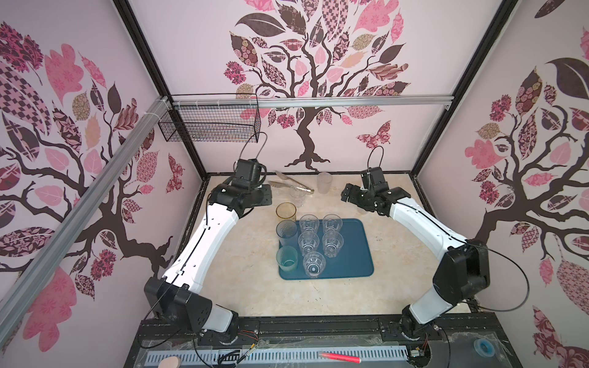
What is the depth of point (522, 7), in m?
0.677
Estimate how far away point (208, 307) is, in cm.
47.3
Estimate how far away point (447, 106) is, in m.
0.960
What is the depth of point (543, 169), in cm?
62.2
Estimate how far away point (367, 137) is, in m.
1.129
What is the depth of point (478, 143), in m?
0.844
